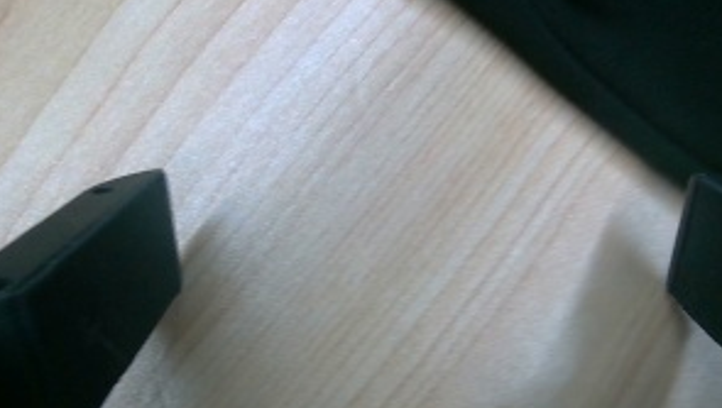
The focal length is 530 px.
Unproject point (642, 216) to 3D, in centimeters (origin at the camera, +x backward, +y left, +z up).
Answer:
(-10.1, -5.5, -0.2)

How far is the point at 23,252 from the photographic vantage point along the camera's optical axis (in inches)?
2.54

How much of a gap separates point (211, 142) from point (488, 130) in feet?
0.184

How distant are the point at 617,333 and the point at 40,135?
119mm

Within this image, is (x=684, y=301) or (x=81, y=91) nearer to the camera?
(x=684, y=301)

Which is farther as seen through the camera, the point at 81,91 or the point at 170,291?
the point at 81,91

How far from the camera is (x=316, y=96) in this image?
111 millimetres

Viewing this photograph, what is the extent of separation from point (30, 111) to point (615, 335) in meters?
0.123

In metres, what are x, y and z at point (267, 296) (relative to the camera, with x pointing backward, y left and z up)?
(-0.099, 0.017, -0.017)

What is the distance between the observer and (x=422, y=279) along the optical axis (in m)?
0.099

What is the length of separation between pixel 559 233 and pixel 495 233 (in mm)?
12

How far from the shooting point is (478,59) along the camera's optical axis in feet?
0.369

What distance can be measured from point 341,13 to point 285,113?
0.088ft

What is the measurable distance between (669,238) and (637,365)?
0.084 feet

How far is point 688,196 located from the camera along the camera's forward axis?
3.20 inches

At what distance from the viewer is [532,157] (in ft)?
0.346

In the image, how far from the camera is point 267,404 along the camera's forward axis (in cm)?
9.4

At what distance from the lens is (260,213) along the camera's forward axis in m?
0.104

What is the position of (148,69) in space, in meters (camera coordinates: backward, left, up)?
(-0.114, 0.045, 0.028)

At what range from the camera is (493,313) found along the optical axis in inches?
3.82

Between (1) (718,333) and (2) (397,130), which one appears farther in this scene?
(2) (397,130)
